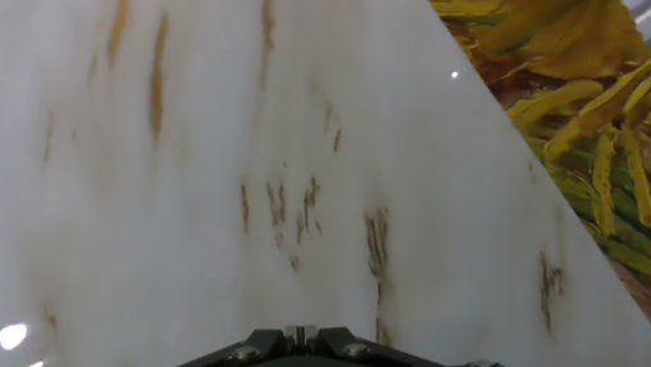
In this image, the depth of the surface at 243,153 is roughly 322 mm.
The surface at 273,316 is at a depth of 323 mm.
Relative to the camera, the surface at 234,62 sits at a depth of 322 mm.
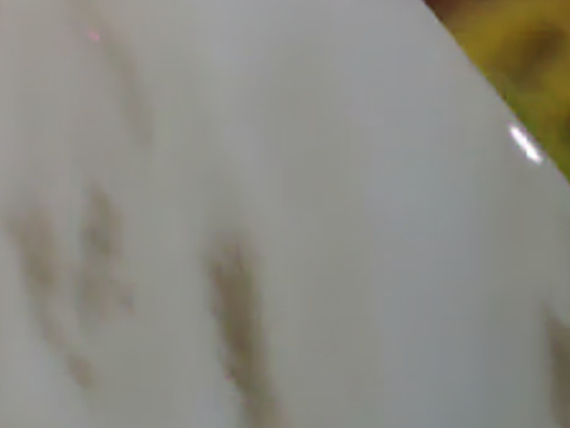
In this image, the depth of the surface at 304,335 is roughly 327 mm.
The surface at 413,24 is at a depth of 334 mm.
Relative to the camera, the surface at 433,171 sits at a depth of 329 mm.
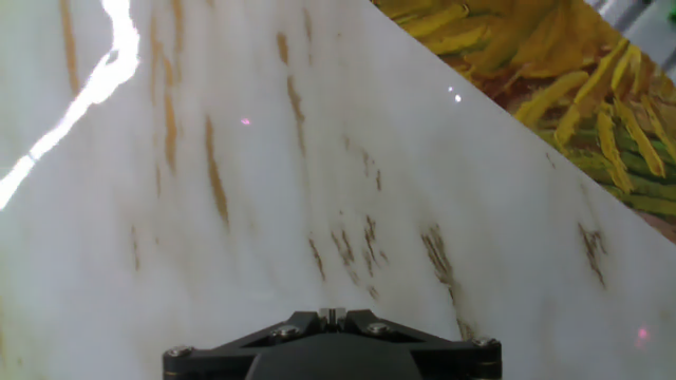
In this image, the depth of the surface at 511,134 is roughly 304 mm.
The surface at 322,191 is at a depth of 305 mm.
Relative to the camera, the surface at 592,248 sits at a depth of 300 mm.
